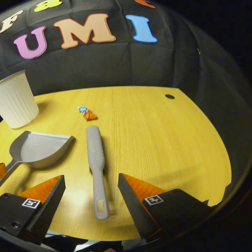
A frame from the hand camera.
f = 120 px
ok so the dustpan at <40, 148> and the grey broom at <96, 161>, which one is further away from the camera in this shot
the dustpan
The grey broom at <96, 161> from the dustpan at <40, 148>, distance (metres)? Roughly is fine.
0.22 meters
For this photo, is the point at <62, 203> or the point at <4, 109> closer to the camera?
the point at <62, 203>
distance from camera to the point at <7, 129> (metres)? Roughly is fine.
0.33 meters
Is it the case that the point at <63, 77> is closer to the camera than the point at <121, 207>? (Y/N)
N
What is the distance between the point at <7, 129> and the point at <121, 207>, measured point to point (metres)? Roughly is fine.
0.64 meters
